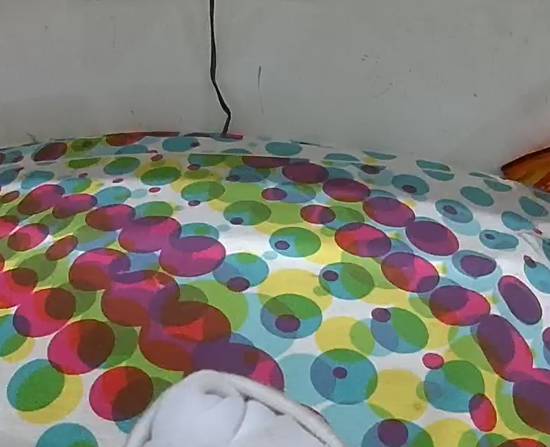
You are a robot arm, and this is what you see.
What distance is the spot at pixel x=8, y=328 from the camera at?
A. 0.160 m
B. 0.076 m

A. 0.160 m

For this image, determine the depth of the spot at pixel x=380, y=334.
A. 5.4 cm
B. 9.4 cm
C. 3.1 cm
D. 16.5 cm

D. 16.5 cm

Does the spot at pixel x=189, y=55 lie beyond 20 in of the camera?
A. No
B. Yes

A. No

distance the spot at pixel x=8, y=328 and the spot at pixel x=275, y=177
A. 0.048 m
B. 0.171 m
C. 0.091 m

B. 0.171 m

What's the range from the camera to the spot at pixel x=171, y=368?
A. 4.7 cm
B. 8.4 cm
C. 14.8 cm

C. 14.8 cm

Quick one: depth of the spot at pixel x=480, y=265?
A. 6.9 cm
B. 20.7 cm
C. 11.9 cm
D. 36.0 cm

B. 20.7 cm

